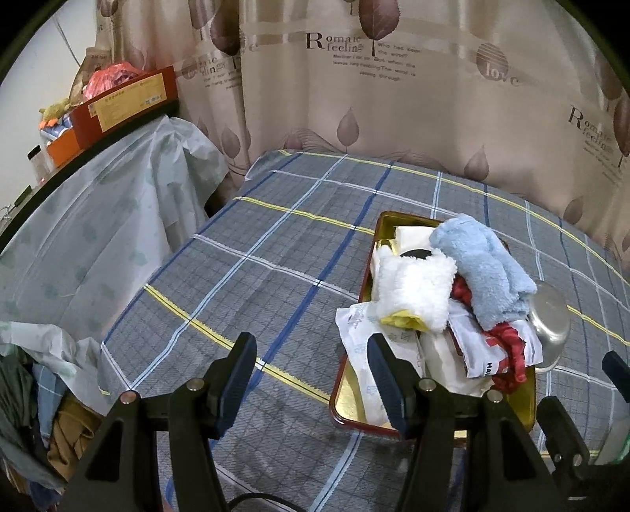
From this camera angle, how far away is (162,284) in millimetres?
277

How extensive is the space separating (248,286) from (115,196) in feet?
1.813

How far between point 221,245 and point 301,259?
0.117 metres

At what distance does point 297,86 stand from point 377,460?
61.7cm

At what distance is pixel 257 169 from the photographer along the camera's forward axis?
0.502m

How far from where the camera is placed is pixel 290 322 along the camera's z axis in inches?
9.30

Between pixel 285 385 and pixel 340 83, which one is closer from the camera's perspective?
pixel 285 385

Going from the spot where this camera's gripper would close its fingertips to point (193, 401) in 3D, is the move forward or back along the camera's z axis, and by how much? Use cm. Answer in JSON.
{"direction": "back", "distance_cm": 6.6}

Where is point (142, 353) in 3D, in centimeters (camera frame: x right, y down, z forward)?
(-18.9, 9.2, 21.2)

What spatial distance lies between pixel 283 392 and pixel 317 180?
35.9 centimetres

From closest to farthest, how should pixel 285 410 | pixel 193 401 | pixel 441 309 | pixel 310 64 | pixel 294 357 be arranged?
1. pixel 193 401
2. pixel 441 309
3. pixel 285 410
4. pixel 294 357
5. pixel 310 64

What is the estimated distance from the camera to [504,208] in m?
0.342

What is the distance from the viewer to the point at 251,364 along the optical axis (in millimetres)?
102

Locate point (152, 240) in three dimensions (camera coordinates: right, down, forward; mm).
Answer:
(-458, -89, 587)

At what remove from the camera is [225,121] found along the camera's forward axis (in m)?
0.442

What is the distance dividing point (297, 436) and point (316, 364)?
0.068m

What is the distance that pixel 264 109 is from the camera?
431 mm

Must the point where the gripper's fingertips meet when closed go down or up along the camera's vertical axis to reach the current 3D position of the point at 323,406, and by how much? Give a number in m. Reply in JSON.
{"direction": "down", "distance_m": 0.078}

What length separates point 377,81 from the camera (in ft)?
1.110

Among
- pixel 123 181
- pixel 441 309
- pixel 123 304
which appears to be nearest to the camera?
pixel 441 309

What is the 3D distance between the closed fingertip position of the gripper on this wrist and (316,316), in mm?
110

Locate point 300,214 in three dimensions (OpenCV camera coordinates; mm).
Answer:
(-15, -84, 355)

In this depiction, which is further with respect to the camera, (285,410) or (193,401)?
(285,410)

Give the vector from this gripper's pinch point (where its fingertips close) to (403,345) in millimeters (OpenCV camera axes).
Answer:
(73, 24, 45)

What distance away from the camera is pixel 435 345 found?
6.66 inches

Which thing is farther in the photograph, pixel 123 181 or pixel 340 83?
pixel 123 181

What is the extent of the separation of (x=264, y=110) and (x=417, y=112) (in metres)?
0.317
